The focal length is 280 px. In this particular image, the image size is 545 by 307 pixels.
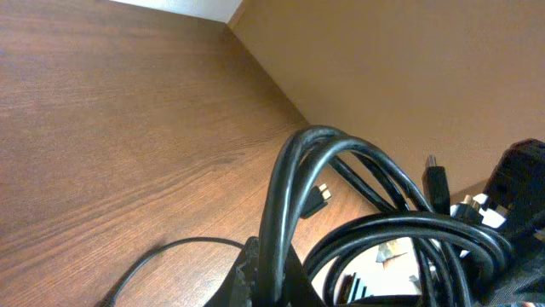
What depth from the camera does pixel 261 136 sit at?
647 mm

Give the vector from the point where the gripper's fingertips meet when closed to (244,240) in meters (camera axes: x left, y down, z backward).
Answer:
(0.043, 0.101, -0.340)

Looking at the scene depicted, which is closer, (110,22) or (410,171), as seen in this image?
(110,22)

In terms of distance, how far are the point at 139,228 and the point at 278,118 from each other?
0.49 meters

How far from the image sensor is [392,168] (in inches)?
4.96

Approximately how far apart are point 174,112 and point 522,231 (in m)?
0.48

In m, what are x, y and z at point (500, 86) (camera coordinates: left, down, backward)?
(-0.529, -0.157, -0.637)

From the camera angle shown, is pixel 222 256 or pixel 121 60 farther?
pixel 121 60

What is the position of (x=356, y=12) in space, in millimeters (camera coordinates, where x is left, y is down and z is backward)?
(-224, -381, -739)

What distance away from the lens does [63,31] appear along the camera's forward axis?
0.44 m

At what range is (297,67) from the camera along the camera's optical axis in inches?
33.67

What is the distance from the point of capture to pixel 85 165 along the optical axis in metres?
0.34

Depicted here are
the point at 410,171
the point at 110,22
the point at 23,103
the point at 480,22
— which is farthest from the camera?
the point at 410,171

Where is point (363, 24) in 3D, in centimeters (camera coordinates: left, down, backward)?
(-24.2, -34.8, -73.9)

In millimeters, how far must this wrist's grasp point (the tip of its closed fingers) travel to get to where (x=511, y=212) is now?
146

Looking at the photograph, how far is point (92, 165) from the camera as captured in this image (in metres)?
0.34

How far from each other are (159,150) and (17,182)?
17.2cm

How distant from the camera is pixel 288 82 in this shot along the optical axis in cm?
88.1

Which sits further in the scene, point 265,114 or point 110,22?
point 265,114

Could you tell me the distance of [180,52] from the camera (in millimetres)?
629

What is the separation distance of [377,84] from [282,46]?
313 mm

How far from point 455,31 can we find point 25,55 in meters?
0.83

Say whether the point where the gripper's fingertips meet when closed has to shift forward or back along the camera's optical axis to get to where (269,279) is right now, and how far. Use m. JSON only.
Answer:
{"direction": "back", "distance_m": 0.030}

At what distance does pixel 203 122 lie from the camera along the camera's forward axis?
537mm

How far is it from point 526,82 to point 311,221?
0.57 metres

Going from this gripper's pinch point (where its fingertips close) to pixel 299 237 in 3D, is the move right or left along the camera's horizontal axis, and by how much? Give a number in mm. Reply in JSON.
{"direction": "right", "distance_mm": 51}

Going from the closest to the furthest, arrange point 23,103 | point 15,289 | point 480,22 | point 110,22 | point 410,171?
point 15,289, point 23,103, point 110,22, point 480,22, point 410,171
